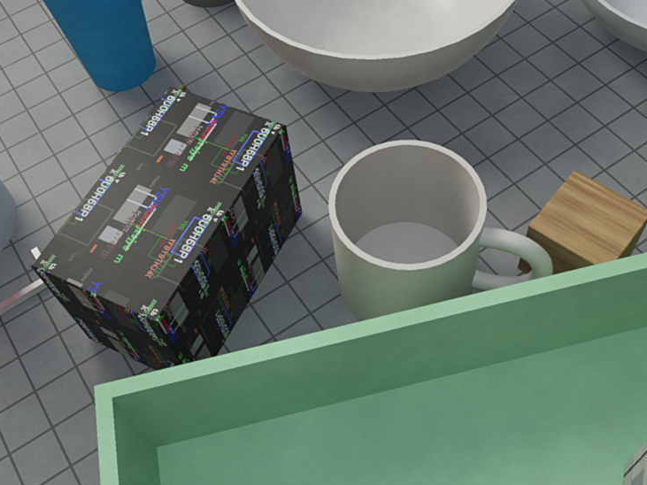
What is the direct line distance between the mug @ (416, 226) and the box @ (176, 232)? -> Estimated: 148 mm.
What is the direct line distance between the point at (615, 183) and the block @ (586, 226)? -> Estimated: 80 mm.
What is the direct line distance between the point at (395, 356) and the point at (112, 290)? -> Estimated: 133 mm.
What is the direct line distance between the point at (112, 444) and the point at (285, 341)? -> Estimated: 83 mm.
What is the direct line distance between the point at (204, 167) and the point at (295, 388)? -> Estimated: 117 mm.
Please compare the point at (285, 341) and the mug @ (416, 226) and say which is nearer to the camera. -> The closer one is the point at (285, 341).
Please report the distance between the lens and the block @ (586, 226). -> 388 mm or so.
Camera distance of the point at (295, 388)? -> It's about 365 mm away.
